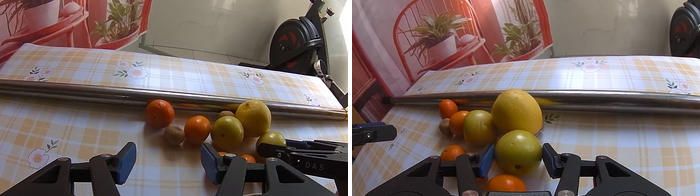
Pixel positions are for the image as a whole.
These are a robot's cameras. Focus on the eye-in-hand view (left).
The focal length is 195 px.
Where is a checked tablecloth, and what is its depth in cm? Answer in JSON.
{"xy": [41, 117], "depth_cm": 24.6}
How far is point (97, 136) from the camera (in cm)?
24.5
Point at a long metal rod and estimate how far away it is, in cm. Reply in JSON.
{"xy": [119, 92], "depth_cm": 27.5}
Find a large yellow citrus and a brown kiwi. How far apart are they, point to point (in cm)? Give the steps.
Large yellow citrus: at (252, 118), depth ~ 25.0 cm
Brown kiwi: at (174, 135), depth ~ 24.3 cm
Difference in the image plane ~ 11.1 cm
Depth difference = 25.0 - 24.3 = 0.7 cm
Distance = sqrt(difference in the image plane**2 + depth difference**2) = sqrt(11.1**2 + 0.7**2) = 11.1 cm
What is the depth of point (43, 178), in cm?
7.2
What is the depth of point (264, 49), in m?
1.434
